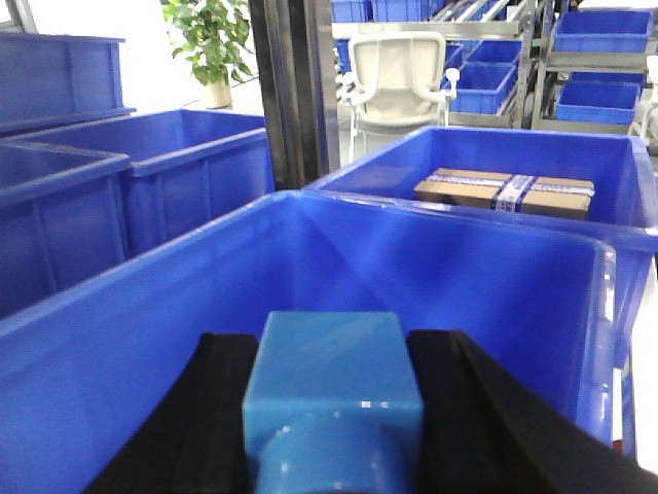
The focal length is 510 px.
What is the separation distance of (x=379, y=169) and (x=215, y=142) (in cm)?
24.7

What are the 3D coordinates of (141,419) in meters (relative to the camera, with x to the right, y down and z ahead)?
(-0.145, 0.145, 0.396)

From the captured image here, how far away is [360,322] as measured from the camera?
10.7 centimetres

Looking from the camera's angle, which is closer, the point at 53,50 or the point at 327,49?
the point at 327,49

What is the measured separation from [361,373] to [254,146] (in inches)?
29.75

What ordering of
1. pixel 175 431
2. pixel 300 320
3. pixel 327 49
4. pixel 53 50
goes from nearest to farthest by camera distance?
1. pixel 175 431
2. pixel 300 320
3. pixel 327 49
4. pixel 53 50

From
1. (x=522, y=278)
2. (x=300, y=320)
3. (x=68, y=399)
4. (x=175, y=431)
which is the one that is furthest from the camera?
(x=522, y=278)

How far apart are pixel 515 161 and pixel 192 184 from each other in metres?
0.524

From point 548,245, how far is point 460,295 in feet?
0.312

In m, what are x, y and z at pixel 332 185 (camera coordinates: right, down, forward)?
(0.004, -0.054, 0.597)

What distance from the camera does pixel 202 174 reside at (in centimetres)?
72.4

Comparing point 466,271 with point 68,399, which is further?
point 466,271

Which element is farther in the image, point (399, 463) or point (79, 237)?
point (79, 237)

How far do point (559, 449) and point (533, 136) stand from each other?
83.7 centimetres

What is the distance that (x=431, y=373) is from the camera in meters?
0.096

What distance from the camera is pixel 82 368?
342mm

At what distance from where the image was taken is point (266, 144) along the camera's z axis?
84.5 cm

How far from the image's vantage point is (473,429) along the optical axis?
3.24 inches

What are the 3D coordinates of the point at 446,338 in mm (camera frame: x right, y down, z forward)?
(25, 23, 109)

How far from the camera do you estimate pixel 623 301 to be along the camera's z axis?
1.463ft

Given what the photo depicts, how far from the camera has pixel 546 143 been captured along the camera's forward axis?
82.0cm

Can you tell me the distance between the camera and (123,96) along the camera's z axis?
48.27 inches

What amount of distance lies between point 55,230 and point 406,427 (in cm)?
58.0
